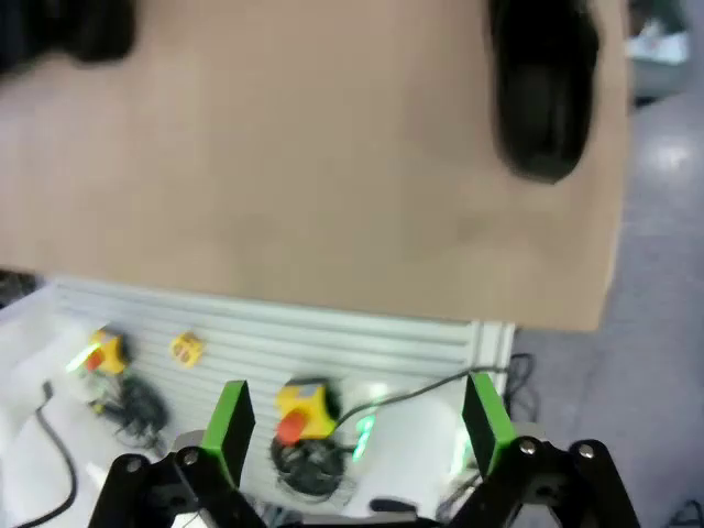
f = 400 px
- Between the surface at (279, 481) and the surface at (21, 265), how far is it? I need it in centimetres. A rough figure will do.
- Approximately 69 cm.
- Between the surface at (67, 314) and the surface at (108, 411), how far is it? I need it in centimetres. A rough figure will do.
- Approximately 28 cm.
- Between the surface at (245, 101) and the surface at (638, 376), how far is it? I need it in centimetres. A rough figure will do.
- Approximately 153 cm.
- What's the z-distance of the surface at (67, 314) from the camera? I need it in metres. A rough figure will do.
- Approximately 0.84 m.
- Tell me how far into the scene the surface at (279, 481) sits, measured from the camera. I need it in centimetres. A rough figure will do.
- Approximately 71 cm.
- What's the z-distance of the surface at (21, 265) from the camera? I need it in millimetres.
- Approximately 614 mm.
